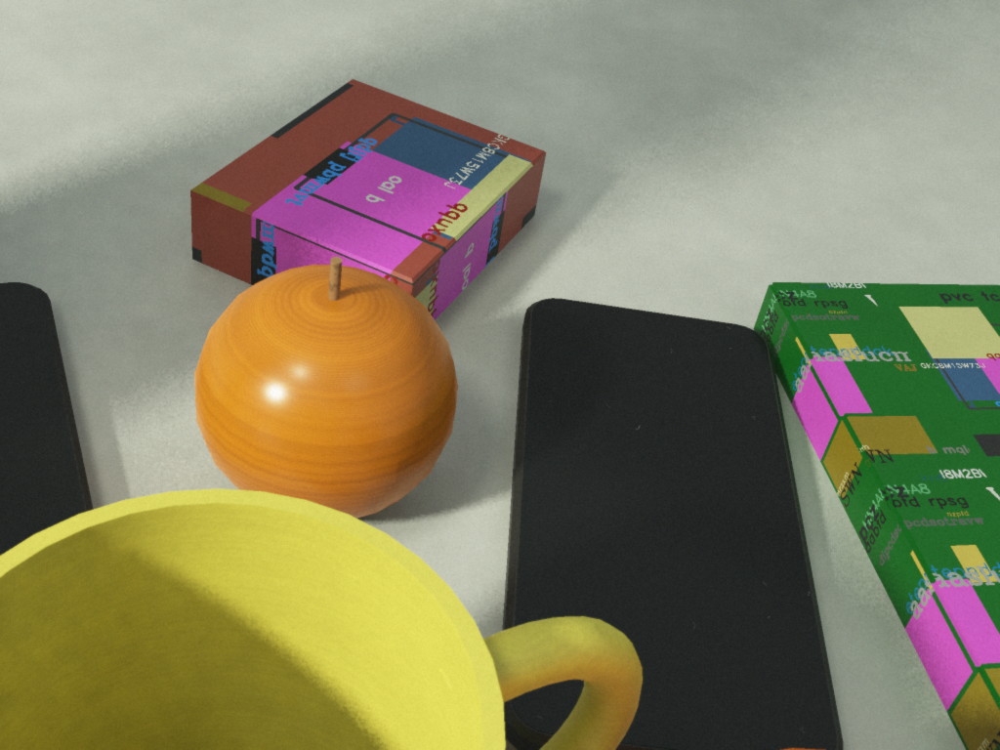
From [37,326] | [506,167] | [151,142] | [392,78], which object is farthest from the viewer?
[392,78]

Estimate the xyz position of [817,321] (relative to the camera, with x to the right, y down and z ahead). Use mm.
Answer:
(93, -15, 356)

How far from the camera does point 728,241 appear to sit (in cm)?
41.6

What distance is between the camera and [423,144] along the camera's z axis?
38.6 cm

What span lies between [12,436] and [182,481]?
0.041 meters

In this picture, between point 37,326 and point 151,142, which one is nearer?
point 37,326

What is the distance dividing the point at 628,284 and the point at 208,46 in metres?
0.198

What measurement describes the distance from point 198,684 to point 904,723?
0.157 metres

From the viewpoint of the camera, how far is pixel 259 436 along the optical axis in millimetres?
262

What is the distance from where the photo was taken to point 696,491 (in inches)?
12.19

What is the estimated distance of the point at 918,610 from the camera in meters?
0.290

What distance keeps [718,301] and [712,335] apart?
31 mm

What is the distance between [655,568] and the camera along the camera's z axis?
28.8cm

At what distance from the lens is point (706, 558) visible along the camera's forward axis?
0.961ft

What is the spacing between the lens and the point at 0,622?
0.573ft

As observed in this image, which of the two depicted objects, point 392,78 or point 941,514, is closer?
point 941,514

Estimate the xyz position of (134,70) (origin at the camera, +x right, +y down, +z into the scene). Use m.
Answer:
(-0.134, -0.111, 0.447)
